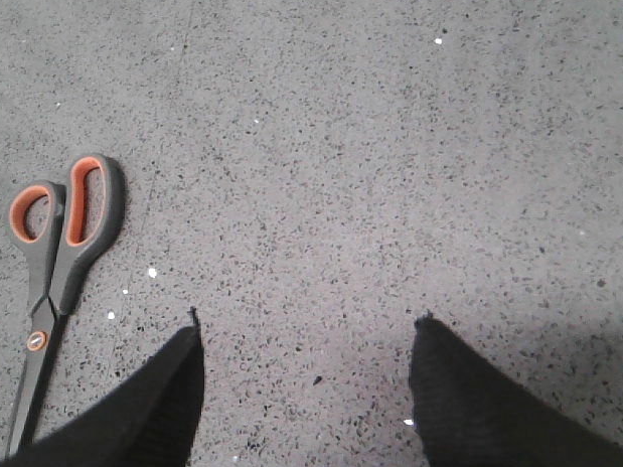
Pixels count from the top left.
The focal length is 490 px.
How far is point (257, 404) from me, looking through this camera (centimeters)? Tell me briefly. From where the picture was taken, point (257, 404) is about 23.3 centimeters away.
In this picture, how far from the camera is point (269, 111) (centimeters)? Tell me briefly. The depth of point (269, 111) is 30.9 centimeters.
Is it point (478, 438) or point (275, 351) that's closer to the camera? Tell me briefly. Comparing point (478, 438) with point (275, 351), the nearer to the camera is point (478, 438).
